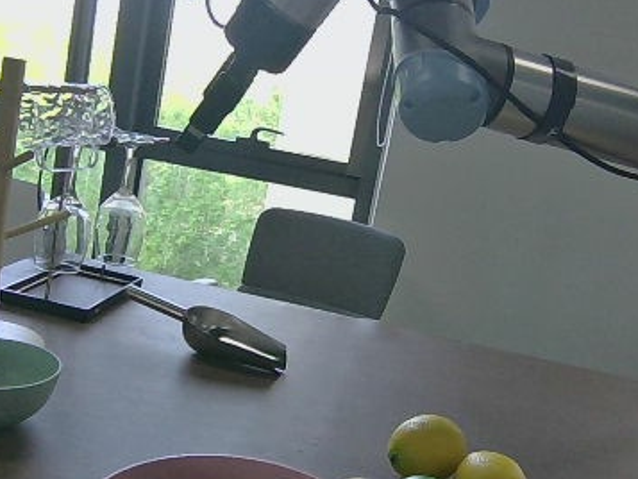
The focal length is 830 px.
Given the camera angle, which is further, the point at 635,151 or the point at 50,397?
the point at 50,397

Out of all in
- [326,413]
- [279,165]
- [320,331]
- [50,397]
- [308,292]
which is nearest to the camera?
[50,397]

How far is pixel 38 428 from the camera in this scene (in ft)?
2.638

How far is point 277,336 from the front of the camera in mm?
1213

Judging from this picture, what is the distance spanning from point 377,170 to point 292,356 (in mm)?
1721

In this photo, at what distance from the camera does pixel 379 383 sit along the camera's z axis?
110.7 cm

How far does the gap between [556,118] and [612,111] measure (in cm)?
5.3

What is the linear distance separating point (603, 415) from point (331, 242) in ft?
4.118

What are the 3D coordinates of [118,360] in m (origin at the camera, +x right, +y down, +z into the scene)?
(-0.244, 0.147, 1.013)

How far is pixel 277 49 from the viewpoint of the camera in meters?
0.751

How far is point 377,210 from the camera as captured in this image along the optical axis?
97.14 inches

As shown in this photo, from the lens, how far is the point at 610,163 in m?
0.774

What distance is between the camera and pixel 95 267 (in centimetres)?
133.4

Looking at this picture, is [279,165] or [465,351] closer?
[465,351]

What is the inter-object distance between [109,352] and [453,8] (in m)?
0.597

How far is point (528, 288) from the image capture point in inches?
95.85

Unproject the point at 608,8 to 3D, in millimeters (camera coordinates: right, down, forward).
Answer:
(791, -633, 2278)

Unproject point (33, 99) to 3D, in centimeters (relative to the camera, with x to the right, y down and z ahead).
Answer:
(-31.8, -15.6, 91.9)

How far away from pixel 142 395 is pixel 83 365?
0.331 ft

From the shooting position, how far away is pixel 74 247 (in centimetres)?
116.4

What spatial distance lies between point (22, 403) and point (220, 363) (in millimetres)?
338

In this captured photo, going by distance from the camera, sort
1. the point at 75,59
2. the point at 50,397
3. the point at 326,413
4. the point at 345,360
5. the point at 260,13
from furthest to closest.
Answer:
the point at 75,59 → the point at 345,360 → the point at 326,413 → the point at 50,397 → the point at 260,13

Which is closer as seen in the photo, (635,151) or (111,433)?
(635,151)
